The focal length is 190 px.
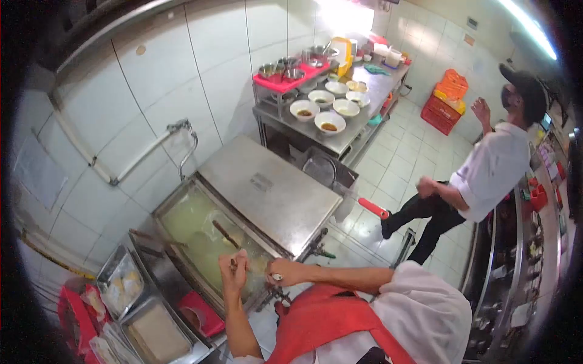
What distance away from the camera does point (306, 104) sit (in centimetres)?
101.3

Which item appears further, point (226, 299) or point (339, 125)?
point (339, 125)

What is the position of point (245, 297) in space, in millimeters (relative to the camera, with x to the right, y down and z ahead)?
(-199, 470, 598)

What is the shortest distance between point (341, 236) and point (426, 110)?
2441 mm

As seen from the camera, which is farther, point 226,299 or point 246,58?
point 246,58

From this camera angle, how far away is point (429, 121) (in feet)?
7.612

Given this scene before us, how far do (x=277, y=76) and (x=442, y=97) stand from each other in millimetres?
2491

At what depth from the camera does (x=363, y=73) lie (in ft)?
4.408

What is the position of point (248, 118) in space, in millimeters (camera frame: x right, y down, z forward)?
(-293, -358, 1084)

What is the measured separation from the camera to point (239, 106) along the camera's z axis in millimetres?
981

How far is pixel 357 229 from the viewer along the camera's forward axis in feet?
4.997

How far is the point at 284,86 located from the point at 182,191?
2.433ft

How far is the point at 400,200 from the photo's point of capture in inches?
64.93

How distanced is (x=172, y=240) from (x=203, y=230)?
0.586 ft

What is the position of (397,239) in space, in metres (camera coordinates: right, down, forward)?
(0.906, 0.560, 1.419)

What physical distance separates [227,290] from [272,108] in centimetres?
92.2

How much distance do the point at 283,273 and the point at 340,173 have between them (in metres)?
0.560

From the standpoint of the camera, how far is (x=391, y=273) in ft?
1.205

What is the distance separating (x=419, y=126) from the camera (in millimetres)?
2250

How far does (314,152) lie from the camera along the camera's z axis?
92.8cm
